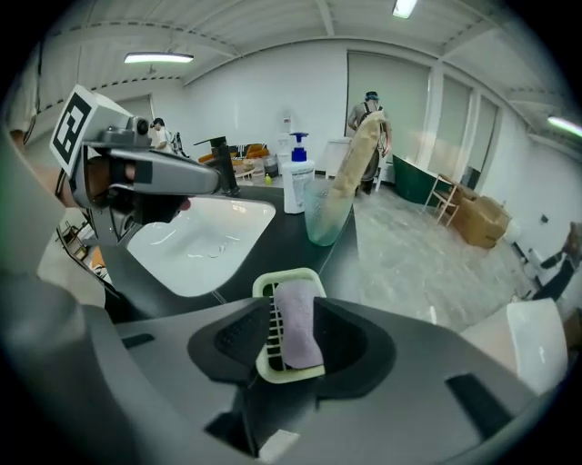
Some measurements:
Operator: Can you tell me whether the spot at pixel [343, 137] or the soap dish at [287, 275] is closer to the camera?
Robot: soap dish at [287, 275]
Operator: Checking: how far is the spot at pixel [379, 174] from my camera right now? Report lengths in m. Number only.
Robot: 1.95
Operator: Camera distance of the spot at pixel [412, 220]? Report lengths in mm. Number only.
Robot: 1476
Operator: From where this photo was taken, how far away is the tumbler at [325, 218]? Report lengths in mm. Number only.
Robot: 188
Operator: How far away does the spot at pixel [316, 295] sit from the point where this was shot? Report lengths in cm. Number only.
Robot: 14
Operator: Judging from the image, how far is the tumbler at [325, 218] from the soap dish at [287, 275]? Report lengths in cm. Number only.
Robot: 9
